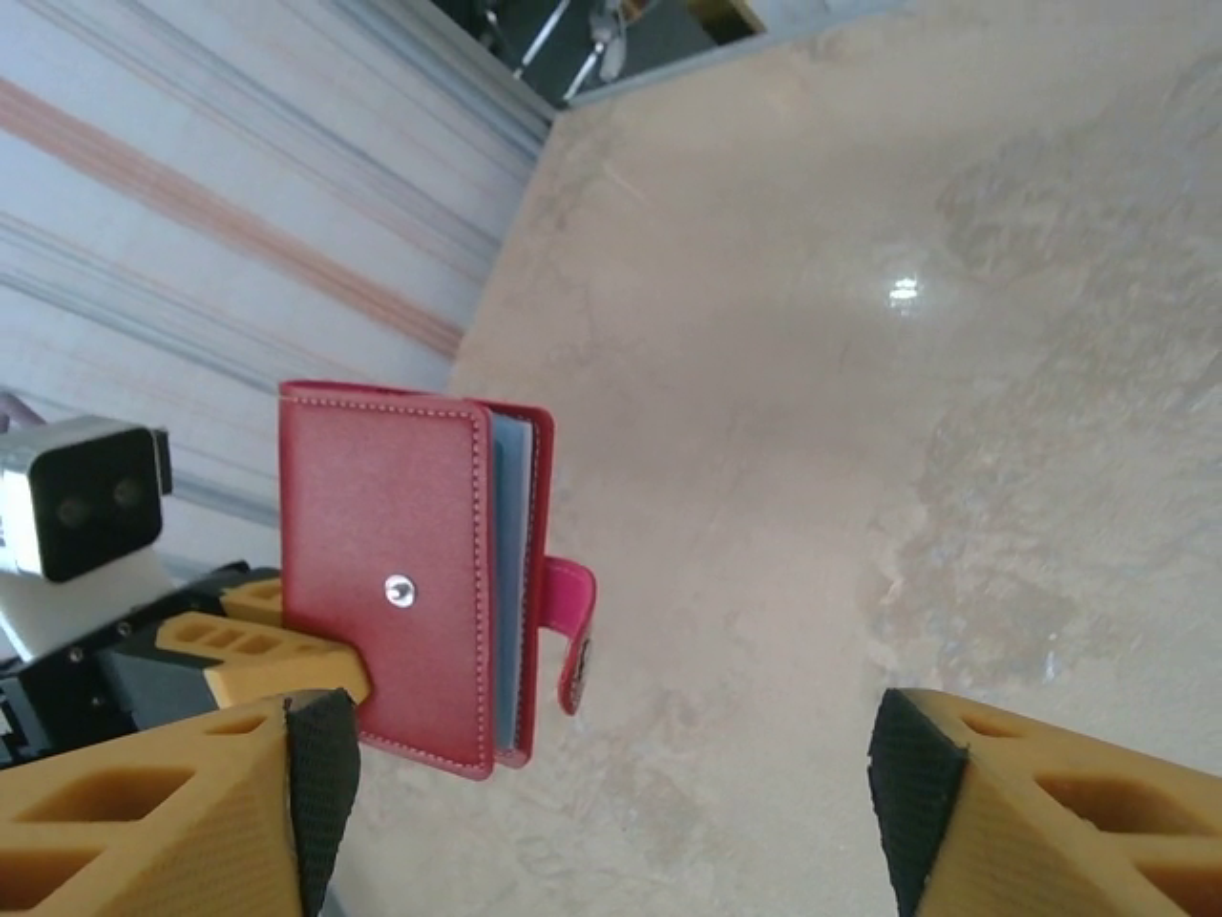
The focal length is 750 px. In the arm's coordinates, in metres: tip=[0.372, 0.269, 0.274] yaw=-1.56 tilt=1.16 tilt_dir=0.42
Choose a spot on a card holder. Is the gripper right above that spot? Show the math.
Card holder: at (411, 574)
Where the gripper would land: (1122, 834)
Error right in the image ≈ -0.098 m
Error up in the image ≈ 0.054 m
Image right, in the arm's axes = (cos(yaw), sin(yaw)) = (cos(-1.56), sin(-1.56)) = (0.011, -1.000)
Image up, in the arm's axes = (-sin(yaw), cos(yaw)) = (1.000, 0.011)
Move = error right × image right + error up × image up = -0.098 × (0.011, -1.000) + 0.054 × (1.000, 0.011) = (0.053, 0.099) m
New position = tip + move = (0.372, 0.269) + (0.053, 0.099) = (0.425, 0.368) m
Distance to move = √(0.053² + 0.099²) = 0.112 m
Lined up (within 0.02 m)? 0.112 ≥ 0.02, so no
